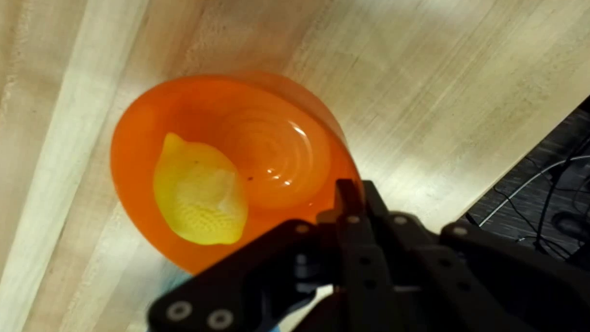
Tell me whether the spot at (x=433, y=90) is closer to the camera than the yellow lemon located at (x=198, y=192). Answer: no
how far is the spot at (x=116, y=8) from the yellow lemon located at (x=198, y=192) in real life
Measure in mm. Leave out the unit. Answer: 108
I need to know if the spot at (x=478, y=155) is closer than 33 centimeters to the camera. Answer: yes
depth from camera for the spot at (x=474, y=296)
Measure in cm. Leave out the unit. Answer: 8.3
